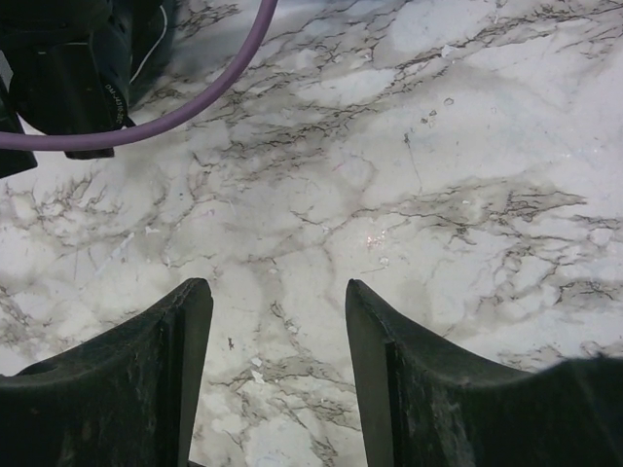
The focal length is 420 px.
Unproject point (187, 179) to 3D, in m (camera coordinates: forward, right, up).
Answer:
(0.362, -0.108, 0.047)

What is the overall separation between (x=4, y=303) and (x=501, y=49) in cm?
52.2

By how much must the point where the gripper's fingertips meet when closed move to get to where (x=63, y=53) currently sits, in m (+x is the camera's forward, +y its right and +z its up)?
(0.045, -0.105, 0.105)

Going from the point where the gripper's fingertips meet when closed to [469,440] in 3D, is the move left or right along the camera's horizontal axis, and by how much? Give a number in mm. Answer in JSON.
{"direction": "right", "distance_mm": 32}

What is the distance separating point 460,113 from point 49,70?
238mm

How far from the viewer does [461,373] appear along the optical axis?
0.07 m

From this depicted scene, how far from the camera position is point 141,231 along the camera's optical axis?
1.229 feet

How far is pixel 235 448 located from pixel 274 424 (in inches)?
1.48

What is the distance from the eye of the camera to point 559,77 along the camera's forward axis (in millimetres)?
259

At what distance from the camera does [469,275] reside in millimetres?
260

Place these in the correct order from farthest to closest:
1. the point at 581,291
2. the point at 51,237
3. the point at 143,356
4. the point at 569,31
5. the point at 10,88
the point at 51,237, the point at 569,31, the point at 581,291, the point at 10,88, the point at 143,356

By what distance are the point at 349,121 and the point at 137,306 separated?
0.779 ft

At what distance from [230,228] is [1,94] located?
17.7 cm

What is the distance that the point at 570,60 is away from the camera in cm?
25.8

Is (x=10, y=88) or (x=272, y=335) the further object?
(x=272, y=335)

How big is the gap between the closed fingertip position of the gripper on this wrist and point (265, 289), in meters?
0.17

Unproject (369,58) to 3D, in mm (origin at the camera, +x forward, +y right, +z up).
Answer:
(311, 42, 128)

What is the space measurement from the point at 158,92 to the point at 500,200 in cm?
31.4

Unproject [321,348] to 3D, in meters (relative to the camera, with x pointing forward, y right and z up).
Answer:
(0.289, 0.007, -0.079)

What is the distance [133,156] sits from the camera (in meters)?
0.39

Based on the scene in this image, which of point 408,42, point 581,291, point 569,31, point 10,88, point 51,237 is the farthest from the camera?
point 51,237

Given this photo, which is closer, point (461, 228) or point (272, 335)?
point (461, 228)

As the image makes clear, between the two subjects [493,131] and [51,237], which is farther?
[51,237]

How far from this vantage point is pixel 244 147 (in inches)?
13.52

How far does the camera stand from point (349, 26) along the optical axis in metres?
0.32

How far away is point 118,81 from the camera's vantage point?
225mm

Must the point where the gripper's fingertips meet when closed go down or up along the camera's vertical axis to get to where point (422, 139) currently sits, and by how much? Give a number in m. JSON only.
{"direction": "up", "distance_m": 0.082}
